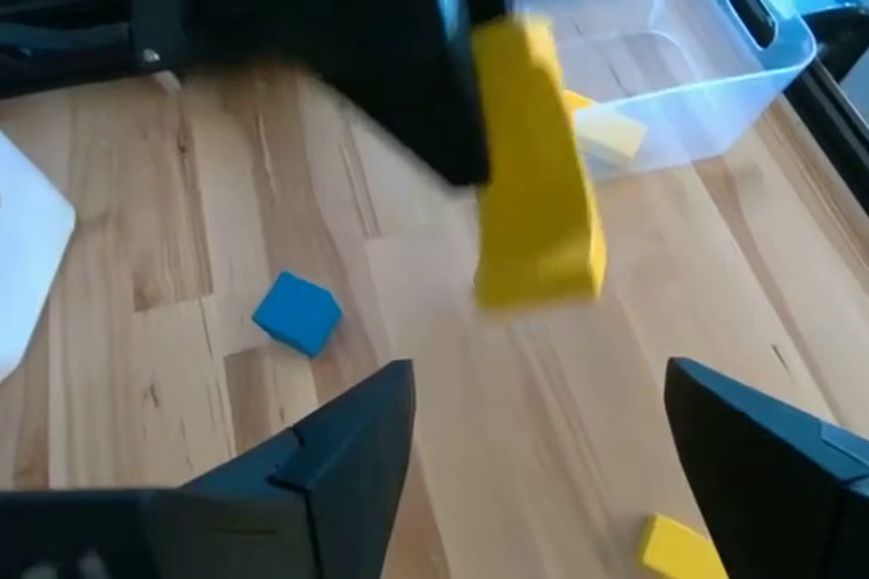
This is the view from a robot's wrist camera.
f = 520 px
- If a gripper meant to grasp the rightmost of the yellow block near (520, 63) or the blue block near (298, 314) in the image slipped onto the other one, which did it end up grasping?
- the blue block
- If a tool sits on the right side of the blue block near (298, 314) in the camera's view and pushes it sideways, will the blue block near (298, 314) move away from the gripper?
- yes
- Sorting objects by depth in ascending order, with depth measured from the camera, which comes first, the blue block near (298, 314) or the yellow block near (520, 63)?
- the yellow block
